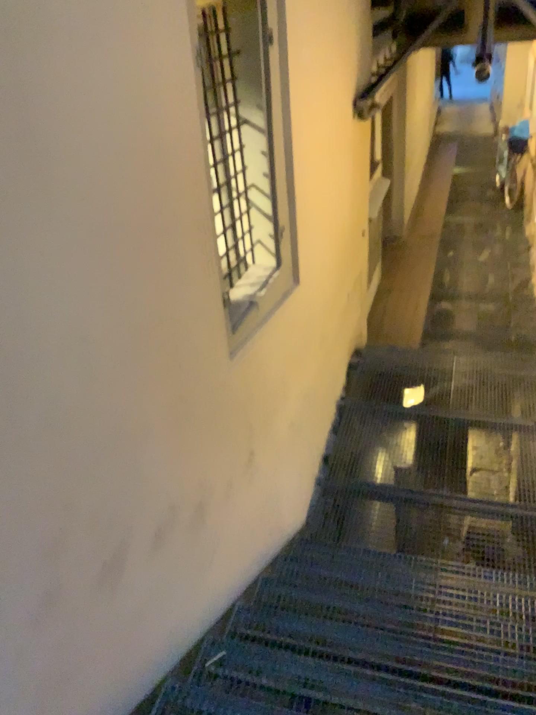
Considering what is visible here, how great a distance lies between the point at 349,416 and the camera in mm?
4812

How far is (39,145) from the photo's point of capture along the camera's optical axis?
1.35 metres

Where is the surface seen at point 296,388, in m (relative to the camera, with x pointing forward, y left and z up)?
(3.92, -0.19, -0.25)

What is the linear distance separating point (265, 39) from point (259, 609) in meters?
2.76

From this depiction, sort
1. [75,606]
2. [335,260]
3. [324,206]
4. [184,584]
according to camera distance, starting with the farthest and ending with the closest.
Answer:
[335,260], [324,206], [184,584], [75,606]

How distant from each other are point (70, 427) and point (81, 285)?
1.25ft

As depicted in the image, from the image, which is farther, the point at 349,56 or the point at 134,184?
the point at 349,56

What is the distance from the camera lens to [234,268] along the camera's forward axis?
330 cm

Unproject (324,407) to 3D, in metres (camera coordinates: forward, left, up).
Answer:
(4.63, -0.45, -0.45)

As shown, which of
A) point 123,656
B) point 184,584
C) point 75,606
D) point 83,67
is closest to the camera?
point 83,67

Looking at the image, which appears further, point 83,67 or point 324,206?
point 324,206

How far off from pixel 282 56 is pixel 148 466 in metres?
2.25

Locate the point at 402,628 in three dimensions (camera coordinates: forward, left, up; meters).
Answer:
(2.51, -0.57, -1.18)

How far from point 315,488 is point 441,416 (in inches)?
47.3

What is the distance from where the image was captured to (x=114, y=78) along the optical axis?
1622 millimetres

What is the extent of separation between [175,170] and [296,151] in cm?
173

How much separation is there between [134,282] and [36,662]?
42.0 inches

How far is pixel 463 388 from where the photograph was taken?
495cm

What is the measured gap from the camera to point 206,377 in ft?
8.20

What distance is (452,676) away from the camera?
2109 millimetres

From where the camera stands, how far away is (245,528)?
311 cm

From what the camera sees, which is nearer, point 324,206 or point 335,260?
point 324,206

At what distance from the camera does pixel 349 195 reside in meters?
4.71
